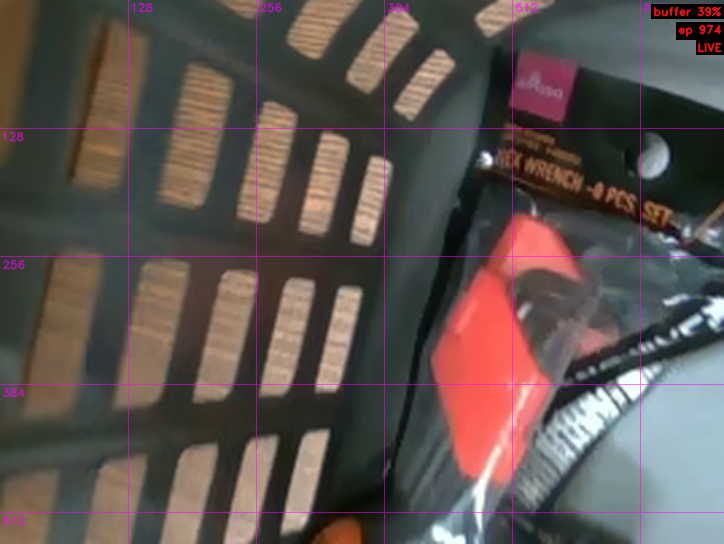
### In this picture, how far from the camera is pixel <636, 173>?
8.2 inches

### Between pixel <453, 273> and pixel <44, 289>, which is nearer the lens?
Pixel <44, 289>

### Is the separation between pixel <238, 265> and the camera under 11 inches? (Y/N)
Y

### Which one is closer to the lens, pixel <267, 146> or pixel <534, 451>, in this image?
Pixel <267, 146>

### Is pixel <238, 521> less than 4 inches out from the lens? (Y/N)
N

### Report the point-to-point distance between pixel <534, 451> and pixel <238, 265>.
3.3 inches

